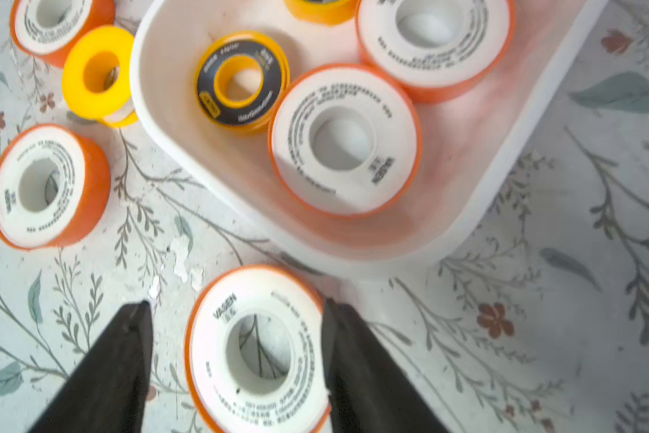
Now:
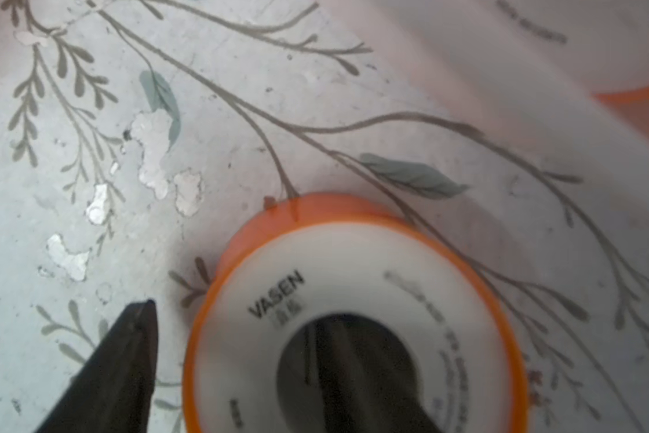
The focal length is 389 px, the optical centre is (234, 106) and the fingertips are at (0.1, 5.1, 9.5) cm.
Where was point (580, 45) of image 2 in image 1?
[341, 193]
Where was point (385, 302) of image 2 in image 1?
[272, 307]
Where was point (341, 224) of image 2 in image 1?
[252, 270]
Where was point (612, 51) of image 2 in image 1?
[355, 195]
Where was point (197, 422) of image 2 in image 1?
[191, 375]
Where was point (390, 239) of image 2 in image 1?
[274, 276]
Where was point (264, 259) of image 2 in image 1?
[218, 289]
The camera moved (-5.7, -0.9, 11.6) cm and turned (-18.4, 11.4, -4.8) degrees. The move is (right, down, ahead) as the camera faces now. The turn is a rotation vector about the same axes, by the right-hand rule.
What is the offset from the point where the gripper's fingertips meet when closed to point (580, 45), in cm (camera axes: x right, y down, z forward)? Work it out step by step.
In image 1: (341, 193)
Lens distortion: small
Without the rotation = (341, 193) rotated by (18.4, -11.4, 4.8) degrees = (257, 71)
Parallax in x = 257 − 580 = -323 px
Pixels from centre = 257 − 234 = 23 px
Depth = (focal length × move right − pixels from centre × move ahead) ÷ parallax = (389 × (-5.7) − 23 × 11.6) ÷ (-323) = (-2217.3 − 266.8) ÷ (-323) = -2484.1 ÷ (-323) = 7.7 cm
Right of the camera = (x − centre x) × depth ÷ focal length = (580 − 234) × 7.7 ÷ 389 = 6.8 cm
Down from the camera = (y − centre y) × depth ÷ focal length = (45 − 106) × 7.7 ÷ 389 = -1.2 cm
From the fingertips = (right, down, depth) − fingertips = (6.8, -1.2, 7.7) − (0.1, 5.1, 9.5) = (6.7, -6.3, -1.8) cm
Between the fingers? no
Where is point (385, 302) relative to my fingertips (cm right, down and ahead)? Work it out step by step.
In image 1: (272, 307)
Lens distortion: small
Without the rotation = (272, 307) rotated by (18.4, -11.4, 4.8) degrees = (183, 166)
Parallax in x = 183 − 385 = -202 px
Pixels from centre = 183 − 234 = -51 px
Depth = (focal length × move right − pixels from centre × move ahead) ÷ parallax = (389 × (-5.7) − (-51) × 11.6) ÷ (-202) = (-2217.3 − (-591.6)) ÷ (-202) = -1625.7 ÷ (-202) = 8.0 cm
Right of the camera ≈ 3.1 cm
Down from the camera ≈ 3.8 cm
From the fingertips = (right, down, depth) − fingertips = (3.1, 3.8, 8.0) − (0.1, 5.1, 9.5) = (3.0, -1.3, -1.5) cm
Between the fingers? maybe
